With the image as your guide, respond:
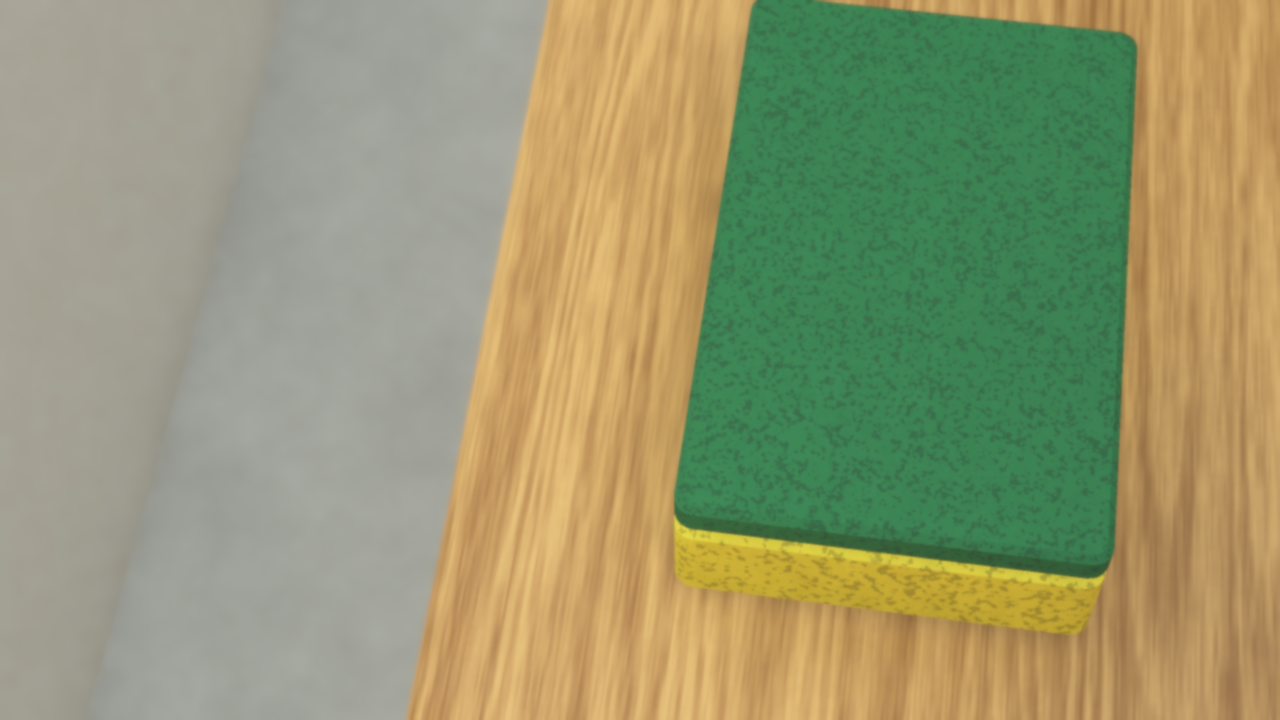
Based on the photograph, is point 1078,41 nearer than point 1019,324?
No

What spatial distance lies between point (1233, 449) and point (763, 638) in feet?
0.240

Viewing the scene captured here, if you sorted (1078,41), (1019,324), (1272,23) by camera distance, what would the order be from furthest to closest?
1. (1272,23)
2. (1078,41)
3. (1019,324)

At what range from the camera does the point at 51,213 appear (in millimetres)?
989

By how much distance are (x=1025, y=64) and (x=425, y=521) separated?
0.866 m

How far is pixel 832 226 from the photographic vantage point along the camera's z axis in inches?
12.26

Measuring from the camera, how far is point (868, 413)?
296 mm

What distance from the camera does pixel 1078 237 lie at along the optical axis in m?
0.310

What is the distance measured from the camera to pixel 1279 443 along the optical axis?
0.320 metres

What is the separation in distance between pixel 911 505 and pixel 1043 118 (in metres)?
0.065

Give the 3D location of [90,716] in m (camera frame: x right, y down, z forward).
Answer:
(-0.271, 0.176, 1.114)

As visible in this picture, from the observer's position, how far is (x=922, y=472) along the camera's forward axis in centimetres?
29.1

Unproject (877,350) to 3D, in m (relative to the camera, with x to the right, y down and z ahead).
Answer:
(0.032, -0.001, 0.301)

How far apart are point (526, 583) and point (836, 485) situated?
4.8 centimetres

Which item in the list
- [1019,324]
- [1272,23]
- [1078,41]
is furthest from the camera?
[1272,23]

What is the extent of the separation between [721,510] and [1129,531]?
0.063m

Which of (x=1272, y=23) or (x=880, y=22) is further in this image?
(x=1272, y=23)

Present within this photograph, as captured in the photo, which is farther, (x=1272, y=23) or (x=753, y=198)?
(x=1272, y=23)

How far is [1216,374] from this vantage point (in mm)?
326

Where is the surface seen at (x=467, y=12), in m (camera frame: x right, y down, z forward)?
(-0.102, -0.206, 1.340)

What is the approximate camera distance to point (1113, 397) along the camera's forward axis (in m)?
0.297

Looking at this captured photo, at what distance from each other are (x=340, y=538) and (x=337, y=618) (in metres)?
0.045

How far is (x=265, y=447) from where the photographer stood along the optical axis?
1.190 metres
